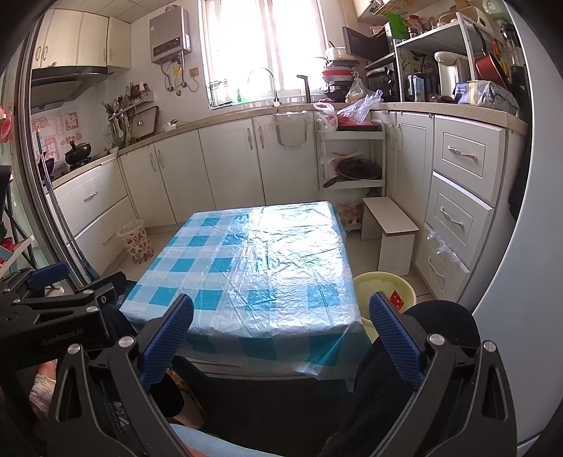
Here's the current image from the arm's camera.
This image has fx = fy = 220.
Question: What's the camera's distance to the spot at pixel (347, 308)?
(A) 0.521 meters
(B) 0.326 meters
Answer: (B)

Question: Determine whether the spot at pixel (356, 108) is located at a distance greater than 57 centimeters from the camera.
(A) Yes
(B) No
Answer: (A)

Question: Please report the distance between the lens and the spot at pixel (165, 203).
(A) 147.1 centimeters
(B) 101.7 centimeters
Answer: (A)

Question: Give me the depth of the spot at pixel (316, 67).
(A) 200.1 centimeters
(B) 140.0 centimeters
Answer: (B)

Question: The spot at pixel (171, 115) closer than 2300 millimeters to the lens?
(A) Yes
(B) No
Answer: (A)

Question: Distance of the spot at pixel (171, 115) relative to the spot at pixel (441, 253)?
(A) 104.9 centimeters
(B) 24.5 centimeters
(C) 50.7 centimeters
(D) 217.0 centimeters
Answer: (D)

